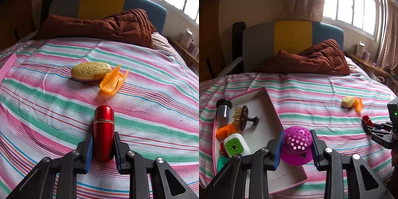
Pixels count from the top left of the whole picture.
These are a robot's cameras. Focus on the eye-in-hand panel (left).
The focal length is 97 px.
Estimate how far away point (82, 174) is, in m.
0.094
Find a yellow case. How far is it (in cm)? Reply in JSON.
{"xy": [91, 71], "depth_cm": 15.5}
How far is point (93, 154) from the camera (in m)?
0.101
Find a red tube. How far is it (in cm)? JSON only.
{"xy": [103, 133], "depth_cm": 10.5}
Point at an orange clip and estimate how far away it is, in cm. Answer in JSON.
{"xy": [113, 81], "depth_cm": 15.7}
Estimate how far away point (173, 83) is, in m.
0.205
